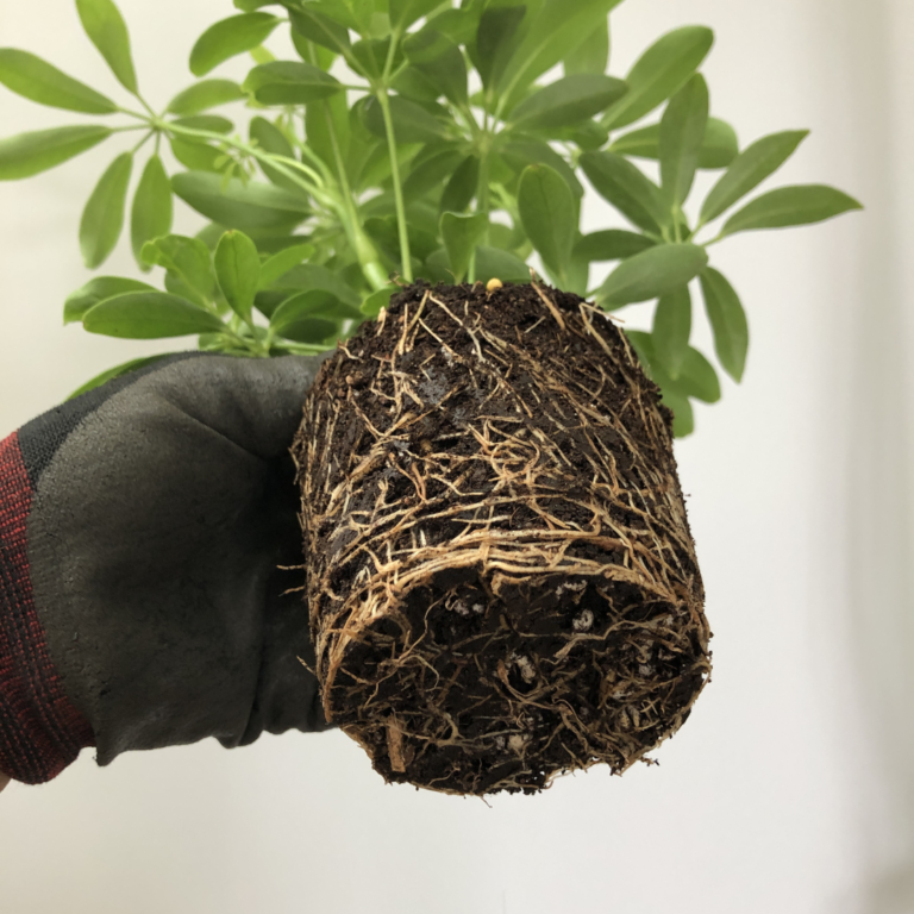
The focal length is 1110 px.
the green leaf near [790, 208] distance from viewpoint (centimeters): 34.2
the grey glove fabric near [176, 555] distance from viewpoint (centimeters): 32.6
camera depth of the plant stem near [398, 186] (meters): 0.333
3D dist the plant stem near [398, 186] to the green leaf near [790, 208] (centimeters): 12.1
